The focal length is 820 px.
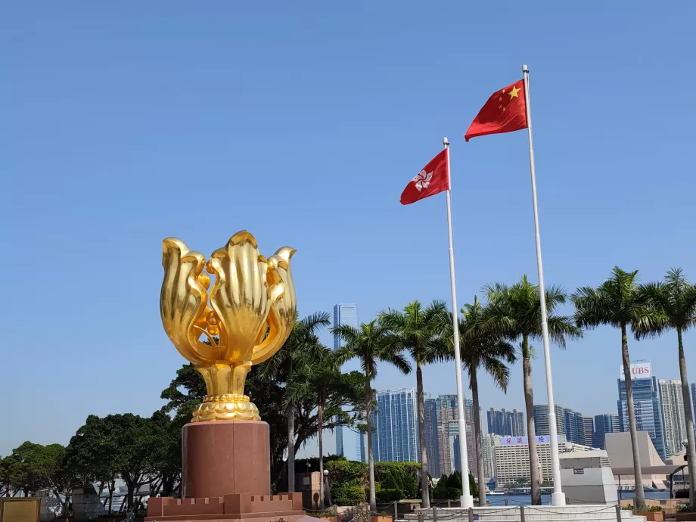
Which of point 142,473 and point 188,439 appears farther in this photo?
point 142,473

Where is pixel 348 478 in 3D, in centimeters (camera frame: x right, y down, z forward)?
(2, 1088, 4084)

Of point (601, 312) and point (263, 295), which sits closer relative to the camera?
point (263, 295)

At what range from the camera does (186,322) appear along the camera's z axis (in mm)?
15969

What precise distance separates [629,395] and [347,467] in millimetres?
15657

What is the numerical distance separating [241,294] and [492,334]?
1684 centimetres

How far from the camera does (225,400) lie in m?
15.9

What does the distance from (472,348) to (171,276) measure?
1829cm

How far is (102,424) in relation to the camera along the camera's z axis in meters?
42.9

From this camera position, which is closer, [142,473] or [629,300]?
[629,300]

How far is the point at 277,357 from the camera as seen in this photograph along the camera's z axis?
3803 centimetres

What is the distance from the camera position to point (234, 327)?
15.9 m

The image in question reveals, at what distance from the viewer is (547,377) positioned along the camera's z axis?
21562mm

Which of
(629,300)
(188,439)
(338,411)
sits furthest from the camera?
(338,411)

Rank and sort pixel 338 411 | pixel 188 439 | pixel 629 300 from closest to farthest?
pixel 188 439, pixel 629 300, pixel 338 411

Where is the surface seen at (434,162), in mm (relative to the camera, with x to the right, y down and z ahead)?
(2698, -3075, 25438)

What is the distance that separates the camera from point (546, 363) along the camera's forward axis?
21.6m

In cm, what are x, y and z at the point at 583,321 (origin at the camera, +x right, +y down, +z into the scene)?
(882, 228, 3055)

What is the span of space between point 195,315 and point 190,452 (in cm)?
261

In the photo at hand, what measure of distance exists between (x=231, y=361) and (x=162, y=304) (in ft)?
5.88

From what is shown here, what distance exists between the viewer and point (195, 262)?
16.2m

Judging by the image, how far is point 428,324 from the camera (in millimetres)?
33062

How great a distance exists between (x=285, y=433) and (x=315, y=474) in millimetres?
2960
